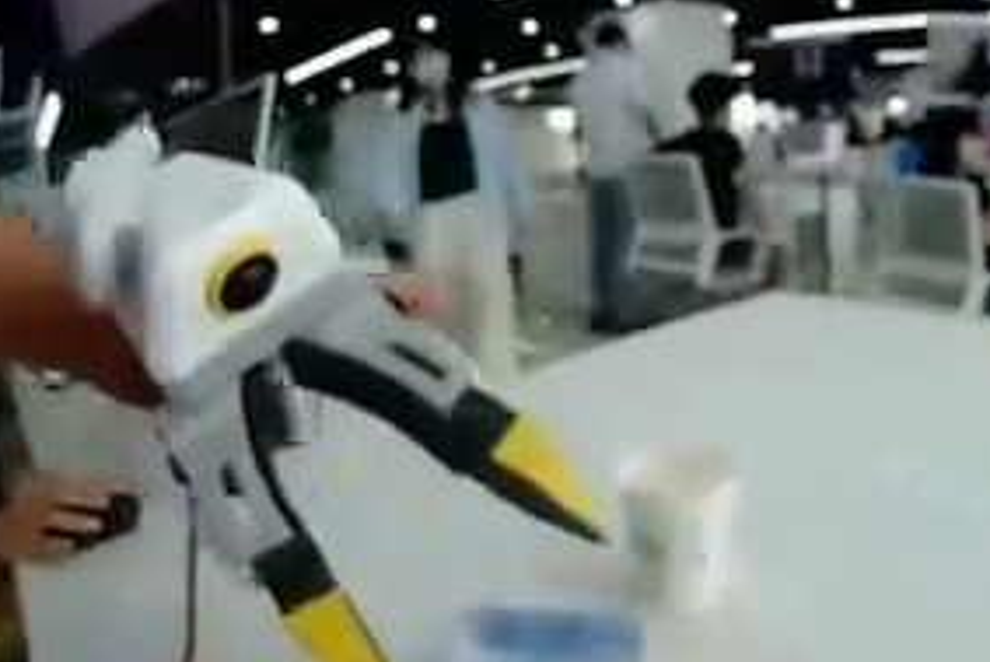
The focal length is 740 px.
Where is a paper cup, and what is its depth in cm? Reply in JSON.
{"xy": [680, 499], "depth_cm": 39.1}
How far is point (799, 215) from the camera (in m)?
3.76
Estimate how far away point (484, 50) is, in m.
4.99
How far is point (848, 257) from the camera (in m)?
3.67
